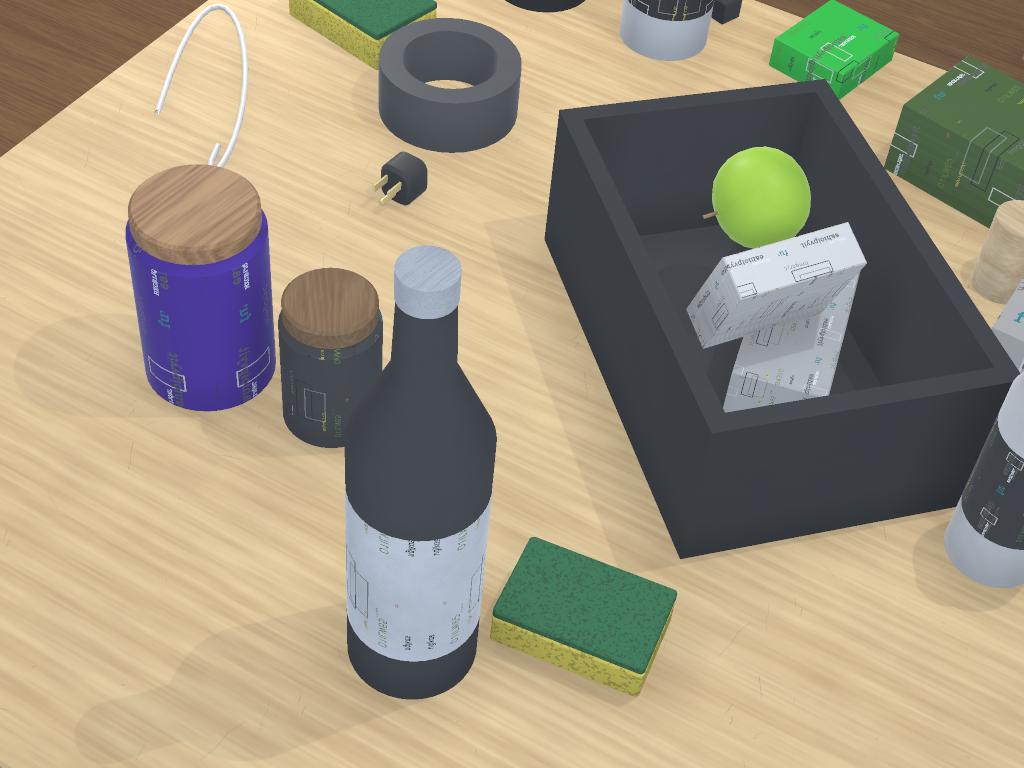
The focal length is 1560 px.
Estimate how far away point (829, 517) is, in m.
0.98
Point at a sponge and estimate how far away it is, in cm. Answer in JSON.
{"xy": [583, 615], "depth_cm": 89.9}
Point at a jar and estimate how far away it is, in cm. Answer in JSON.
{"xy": [202, 286], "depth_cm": 93.5}
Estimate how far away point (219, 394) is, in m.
1.01
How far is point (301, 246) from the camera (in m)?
1.14
